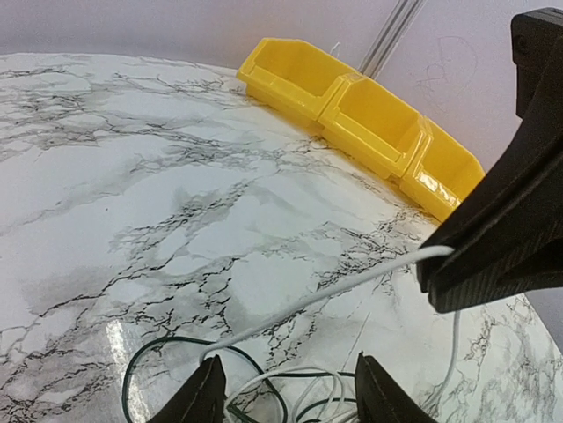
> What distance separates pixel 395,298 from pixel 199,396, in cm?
19
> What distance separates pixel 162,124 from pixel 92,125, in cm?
7
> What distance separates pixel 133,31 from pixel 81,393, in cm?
44
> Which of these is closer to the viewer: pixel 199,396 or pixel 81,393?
pixel 199,396
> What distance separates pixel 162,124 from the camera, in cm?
25
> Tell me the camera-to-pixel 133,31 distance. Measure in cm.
33
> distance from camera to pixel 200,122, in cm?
28
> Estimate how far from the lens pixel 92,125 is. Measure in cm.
21
